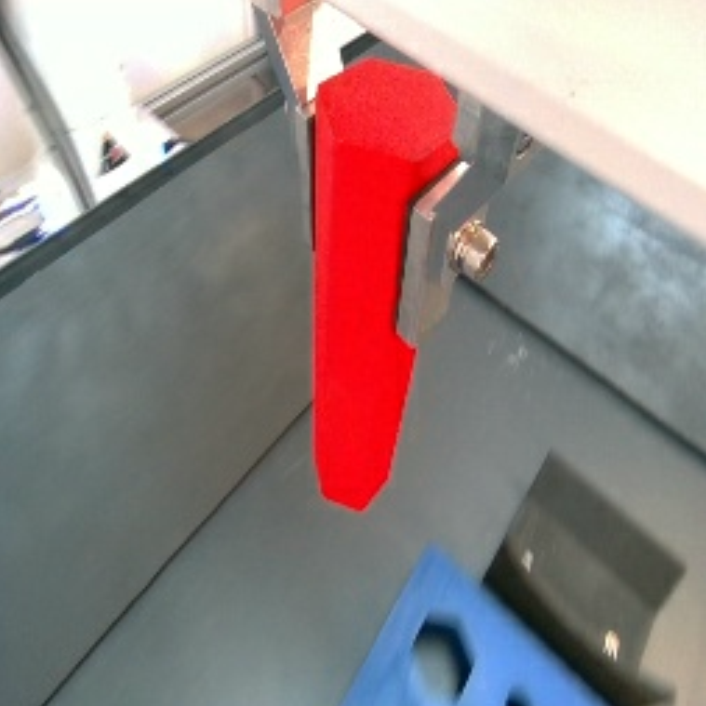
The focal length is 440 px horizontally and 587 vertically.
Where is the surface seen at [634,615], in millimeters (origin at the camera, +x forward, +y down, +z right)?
(363, 163, 234)

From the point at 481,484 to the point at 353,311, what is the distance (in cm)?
31.5

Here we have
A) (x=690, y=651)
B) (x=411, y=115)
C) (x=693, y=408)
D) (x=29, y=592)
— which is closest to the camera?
(x=411, y=115)

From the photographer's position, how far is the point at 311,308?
458 mm

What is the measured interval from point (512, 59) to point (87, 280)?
364mm

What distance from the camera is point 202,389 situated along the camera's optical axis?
1.300 ft

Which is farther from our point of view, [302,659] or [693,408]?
[693,408]

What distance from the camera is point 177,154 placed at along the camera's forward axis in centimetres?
39.2

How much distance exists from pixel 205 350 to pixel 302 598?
18.7cm

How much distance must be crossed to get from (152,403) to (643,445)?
0.48m

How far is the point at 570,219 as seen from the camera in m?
0.49

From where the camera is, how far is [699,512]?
1.352 feet

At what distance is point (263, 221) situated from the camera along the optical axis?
1.409 feet

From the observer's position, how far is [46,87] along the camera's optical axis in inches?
16.81

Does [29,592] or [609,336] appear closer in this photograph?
[29,592]

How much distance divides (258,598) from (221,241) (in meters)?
0.24

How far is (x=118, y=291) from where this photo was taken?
35.9 cm

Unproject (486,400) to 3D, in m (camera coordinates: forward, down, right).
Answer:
(0.471, 0.038, 0.143)

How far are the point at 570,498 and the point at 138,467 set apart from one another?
0.38 m

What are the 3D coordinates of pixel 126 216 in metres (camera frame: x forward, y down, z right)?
(0.362, -0.086, -0.190)

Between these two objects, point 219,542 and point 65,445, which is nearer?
point 65,445

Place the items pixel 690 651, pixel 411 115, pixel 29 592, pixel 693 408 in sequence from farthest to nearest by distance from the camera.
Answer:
pixel 693 408, pixel 690 651, pixel 29 592, pixel 411 115

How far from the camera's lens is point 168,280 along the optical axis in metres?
0.38
